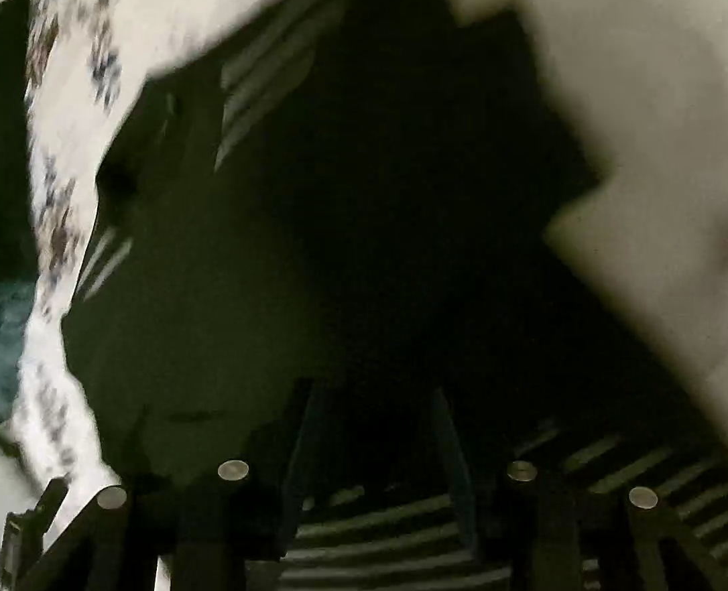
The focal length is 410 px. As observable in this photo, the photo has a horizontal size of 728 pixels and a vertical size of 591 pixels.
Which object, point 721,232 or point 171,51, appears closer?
point 721,232

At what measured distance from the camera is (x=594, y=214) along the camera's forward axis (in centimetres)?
13.6

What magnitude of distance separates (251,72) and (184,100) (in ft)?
0.20

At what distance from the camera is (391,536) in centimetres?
19.7

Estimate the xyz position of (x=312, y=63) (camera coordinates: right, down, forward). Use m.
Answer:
(-0.026, -0.115, 0.181)

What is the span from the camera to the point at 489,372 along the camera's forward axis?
16.3 cm

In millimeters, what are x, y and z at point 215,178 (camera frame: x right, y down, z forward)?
(-86, -67, 221)

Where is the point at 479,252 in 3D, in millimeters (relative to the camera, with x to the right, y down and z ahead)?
(46, -17, 158)

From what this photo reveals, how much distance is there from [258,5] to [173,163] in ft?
0.38

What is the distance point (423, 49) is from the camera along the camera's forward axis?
155 mm

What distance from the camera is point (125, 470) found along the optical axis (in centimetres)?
33.2

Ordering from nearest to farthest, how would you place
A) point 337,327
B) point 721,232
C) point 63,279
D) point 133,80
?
point 721,232 < point 337,327 < point 133,80 < point 63,279

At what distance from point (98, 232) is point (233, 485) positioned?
1.037 ft

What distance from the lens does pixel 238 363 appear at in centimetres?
22.8

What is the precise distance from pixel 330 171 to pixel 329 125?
0.02m

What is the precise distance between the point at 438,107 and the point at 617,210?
84mm

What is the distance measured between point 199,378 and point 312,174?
0.494 feet

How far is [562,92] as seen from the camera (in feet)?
0.43

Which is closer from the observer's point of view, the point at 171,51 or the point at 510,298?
the point at 510,298

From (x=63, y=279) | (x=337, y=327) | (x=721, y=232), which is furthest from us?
(x=63, y=279)

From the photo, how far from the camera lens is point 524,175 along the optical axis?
0.14 m

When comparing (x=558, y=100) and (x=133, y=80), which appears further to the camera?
(x=133, y=80)

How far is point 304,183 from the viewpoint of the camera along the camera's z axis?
7.59 inches
